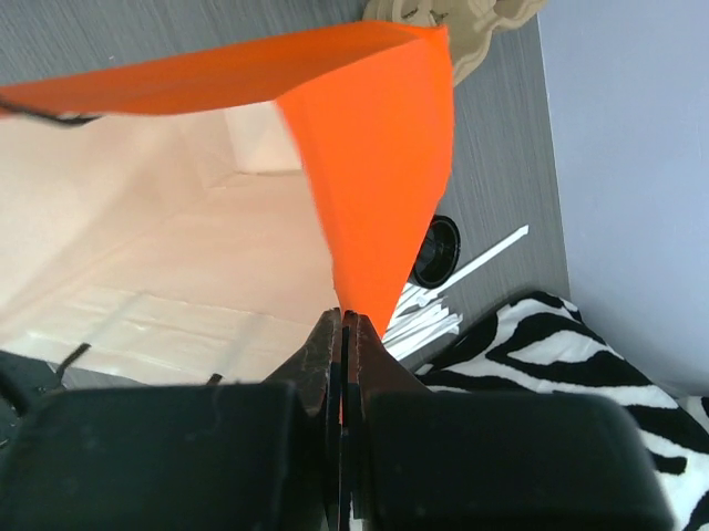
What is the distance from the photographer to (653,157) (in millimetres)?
549

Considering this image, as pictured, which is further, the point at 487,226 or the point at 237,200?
the point at 487,226

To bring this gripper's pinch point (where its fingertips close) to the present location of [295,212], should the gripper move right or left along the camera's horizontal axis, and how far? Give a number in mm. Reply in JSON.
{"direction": "left", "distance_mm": 35}

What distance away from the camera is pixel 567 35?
0.570 m

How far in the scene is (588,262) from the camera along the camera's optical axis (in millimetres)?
712

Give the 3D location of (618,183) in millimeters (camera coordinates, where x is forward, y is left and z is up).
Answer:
(603, -369, 116)

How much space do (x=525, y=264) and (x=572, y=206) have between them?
118mm

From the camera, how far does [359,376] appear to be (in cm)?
8.5

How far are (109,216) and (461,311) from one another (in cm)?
51.7

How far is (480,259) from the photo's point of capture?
2.108ft

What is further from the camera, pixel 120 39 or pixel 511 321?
pixel 511 321

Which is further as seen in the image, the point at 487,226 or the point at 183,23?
the point at 487,226

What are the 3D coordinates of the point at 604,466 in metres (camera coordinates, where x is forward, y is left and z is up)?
(0.031, -0.018, -0.014)

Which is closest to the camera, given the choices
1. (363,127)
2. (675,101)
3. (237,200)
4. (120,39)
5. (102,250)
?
(363,127)

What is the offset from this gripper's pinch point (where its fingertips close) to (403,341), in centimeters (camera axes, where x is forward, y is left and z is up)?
(44.8, -6.8, -8.7)

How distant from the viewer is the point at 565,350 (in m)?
0.598

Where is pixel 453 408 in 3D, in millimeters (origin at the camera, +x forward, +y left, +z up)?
(34, -8, -11)

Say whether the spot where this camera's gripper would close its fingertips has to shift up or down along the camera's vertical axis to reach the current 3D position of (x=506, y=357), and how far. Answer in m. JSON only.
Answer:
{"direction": "down", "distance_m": 0.109}

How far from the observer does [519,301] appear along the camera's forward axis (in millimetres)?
674

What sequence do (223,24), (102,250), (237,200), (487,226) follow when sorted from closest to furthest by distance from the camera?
1. (102,250)
2. (237,200)
3. (223,24)
4. (487,226)

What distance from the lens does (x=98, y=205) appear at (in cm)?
22.6

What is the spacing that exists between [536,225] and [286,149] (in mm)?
518

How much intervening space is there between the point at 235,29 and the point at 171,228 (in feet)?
0.843

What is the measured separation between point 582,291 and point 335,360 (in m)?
0.768

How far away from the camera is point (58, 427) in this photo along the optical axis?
33 mm

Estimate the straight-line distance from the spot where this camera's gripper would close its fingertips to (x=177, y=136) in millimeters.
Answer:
188

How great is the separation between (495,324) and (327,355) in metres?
0.596
